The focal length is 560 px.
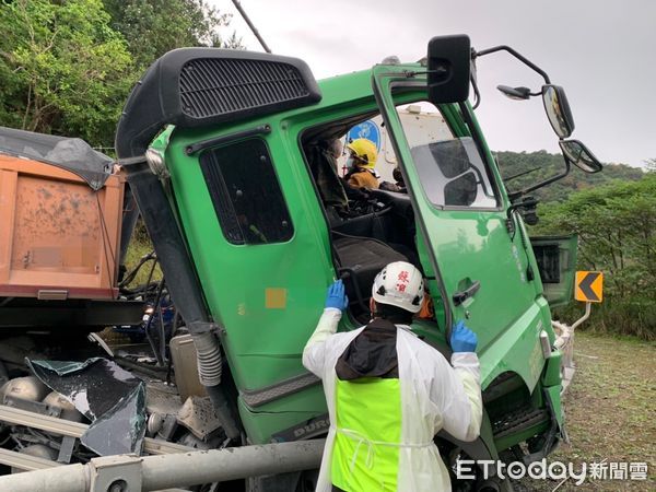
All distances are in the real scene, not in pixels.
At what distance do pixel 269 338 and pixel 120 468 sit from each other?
29.8 inches

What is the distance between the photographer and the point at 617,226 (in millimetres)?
11977

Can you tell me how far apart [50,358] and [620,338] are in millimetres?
10793

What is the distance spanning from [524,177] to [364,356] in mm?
1827

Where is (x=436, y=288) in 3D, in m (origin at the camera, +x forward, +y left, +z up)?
(2.42, -0.47, -0.18)

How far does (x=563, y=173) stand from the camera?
267 cm

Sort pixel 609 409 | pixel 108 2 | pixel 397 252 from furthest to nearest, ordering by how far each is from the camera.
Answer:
pixel 108 2
pixel 609 409
pixel 397 252

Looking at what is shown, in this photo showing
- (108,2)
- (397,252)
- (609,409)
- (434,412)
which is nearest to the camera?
(434,412)

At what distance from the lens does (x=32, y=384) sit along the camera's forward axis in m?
2.80

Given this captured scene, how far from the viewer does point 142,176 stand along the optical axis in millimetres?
2471

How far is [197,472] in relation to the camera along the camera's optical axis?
218 centimetres

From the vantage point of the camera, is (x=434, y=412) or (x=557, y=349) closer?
(x=434, y=412)

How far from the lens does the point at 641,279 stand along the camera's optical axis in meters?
11.3

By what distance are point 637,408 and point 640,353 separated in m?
3.97

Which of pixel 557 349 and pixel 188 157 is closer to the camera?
pixel 188 157

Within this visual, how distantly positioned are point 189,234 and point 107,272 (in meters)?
1.15

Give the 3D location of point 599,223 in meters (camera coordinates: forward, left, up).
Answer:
(12.16, -5.92, 0.49)

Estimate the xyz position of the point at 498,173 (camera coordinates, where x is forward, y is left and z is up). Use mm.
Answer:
(3098, -944, 404)

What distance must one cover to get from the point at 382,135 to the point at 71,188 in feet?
10.9

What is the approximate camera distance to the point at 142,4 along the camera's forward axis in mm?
14531

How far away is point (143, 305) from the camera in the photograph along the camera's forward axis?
378cm

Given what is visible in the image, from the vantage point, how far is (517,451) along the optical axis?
3170mm
